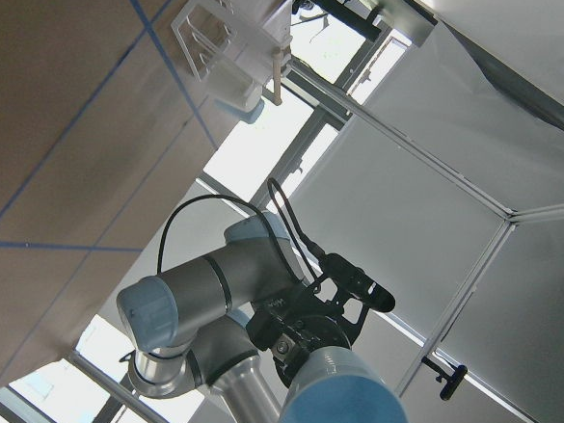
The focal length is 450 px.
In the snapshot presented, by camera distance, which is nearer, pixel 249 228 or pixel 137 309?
pixel 137 309

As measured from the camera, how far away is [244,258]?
622mm

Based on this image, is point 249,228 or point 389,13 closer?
point 249,228

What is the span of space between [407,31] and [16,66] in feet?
3.349

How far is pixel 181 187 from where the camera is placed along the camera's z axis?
1.371m

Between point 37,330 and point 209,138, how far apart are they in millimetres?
660

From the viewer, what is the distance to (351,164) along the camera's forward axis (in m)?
2.755

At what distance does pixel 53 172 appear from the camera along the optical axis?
69.8 cm

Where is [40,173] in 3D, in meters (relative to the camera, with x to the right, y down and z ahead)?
(-0.359, -0.056, 0.669)

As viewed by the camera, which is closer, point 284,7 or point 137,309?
point 137,309

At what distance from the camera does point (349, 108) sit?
1.467 meters

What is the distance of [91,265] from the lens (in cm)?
110.8

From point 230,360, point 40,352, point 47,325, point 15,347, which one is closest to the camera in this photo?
point 230,360

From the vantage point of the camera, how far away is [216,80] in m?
0.745

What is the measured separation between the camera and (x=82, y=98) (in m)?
0.645

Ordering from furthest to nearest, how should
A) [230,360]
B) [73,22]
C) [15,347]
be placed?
[15,347] > [230,360] > [73,22]

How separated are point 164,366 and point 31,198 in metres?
0.327

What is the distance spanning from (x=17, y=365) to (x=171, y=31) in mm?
878

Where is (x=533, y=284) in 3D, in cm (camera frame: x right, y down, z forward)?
(153.7, 44.8, 272.3)

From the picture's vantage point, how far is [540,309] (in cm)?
270.1

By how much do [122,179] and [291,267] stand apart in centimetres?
49.0

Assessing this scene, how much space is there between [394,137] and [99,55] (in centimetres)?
105.8

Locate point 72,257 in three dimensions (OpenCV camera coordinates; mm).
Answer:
(-453, 100, 976)
